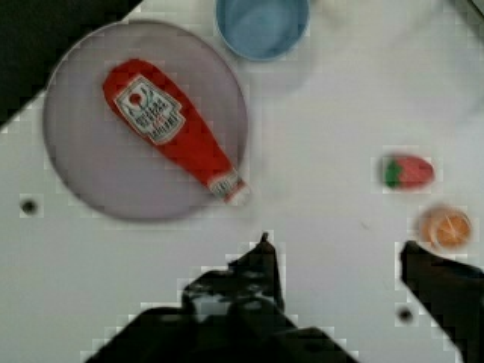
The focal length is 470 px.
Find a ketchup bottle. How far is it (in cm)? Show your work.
Pixel: (170, 129)
Endpoints: (114, 68), (246, 199)
Apparent size = sqrt((246 - 114)**2 + (199 - 68)**2) = 186 px
Real size ~ 21.5 cm
Depth = focal length * real size / apparent size = 470 * 21.5 / 186 = 54.3 cm
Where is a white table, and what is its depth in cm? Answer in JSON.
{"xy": [150, 256], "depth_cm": 57.9}
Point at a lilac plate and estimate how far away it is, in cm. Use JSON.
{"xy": [82, 159], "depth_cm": 55.5}
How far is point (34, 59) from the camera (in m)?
1.229
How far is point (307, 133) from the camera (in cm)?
58.9
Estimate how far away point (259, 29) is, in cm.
56.1
